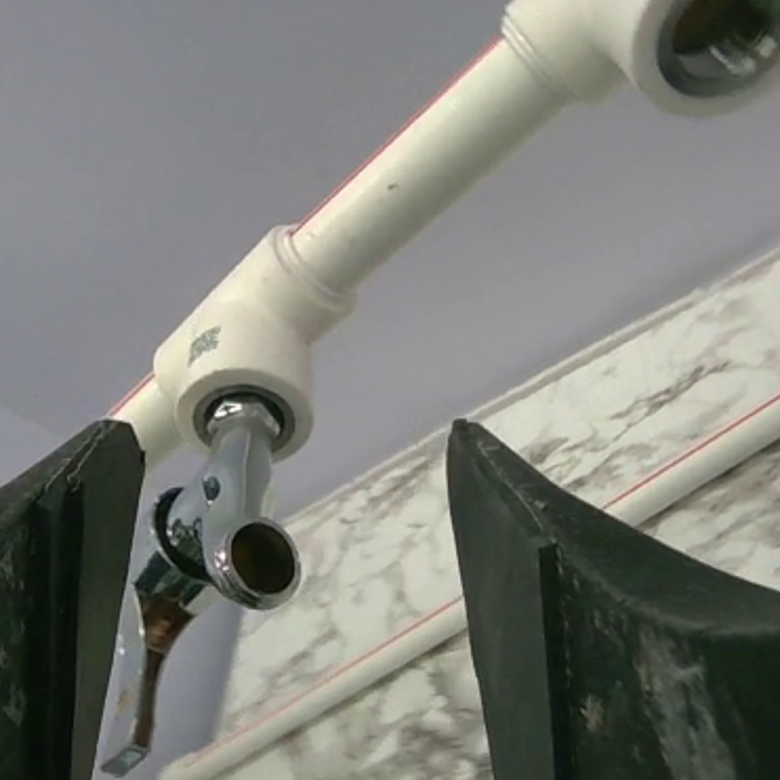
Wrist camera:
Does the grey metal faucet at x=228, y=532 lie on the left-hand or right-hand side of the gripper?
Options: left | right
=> left
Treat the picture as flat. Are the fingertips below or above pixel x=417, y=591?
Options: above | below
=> above
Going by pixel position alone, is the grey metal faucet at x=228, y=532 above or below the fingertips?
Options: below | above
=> below
